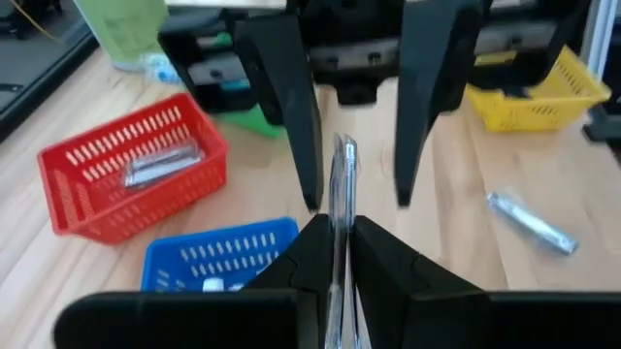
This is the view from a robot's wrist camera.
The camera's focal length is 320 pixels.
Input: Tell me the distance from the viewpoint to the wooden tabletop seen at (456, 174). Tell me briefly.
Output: Close to 0.337 m.
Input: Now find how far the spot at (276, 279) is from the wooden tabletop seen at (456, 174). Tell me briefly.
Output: ~0.319 m
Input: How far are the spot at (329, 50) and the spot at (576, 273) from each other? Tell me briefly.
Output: Just about 0.288 m.
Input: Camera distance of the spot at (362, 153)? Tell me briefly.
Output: Estimated at 0.359 m.
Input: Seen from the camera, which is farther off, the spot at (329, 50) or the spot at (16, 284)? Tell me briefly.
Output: That would be the spot at (16, 284).
